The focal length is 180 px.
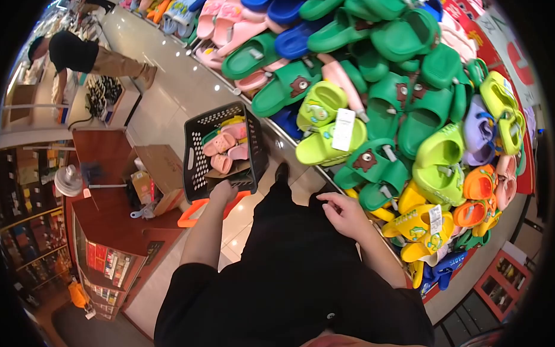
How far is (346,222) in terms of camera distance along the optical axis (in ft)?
1.164

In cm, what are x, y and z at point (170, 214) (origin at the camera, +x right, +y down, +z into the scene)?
(-106.3, 40.5, 156.8)

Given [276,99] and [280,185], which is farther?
[280,185]

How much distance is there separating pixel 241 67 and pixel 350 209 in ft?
1.444

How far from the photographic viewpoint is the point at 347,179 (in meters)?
0.461

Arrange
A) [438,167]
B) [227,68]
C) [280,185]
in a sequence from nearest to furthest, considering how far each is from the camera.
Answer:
[438,167], [227,68], [280,185]

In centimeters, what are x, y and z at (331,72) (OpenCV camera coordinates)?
(12.7, -23.5, 36.3)

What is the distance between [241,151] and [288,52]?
74.1cm

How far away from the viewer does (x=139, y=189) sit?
1134mm

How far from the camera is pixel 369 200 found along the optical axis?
0.441 metres

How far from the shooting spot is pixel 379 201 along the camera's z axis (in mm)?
442

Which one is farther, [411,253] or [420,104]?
[411,253]

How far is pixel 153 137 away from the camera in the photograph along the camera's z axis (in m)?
1.719

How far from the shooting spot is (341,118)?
39.1 centimetres

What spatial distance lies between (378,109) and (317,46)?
0.209 meters

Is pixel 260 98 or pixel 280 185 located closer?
pixel 260 98

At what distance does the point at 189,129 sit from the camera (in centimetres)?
94.4

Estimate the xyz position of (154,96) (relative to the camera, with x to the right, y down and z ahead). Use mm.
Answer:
(-1386, -883, 1587)

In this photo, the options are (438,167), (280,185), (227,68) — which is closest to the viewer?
(438,167)

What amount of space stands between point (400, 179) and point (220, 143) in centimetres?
89.9

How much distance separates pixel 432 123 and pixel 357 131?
0.197 metres

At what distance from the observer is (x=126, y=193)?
1.034 metres

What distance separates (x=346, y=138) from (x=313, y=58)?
0.237m
